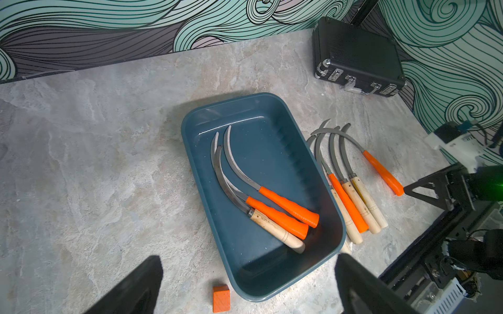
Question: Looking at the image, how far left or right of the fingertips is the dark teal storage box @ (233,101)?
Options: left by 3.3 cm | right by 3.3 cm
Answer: left by 3.3 cm

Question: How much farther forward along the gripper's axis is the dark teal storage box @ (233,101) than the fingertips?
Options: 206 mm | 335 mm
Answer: 335 mm

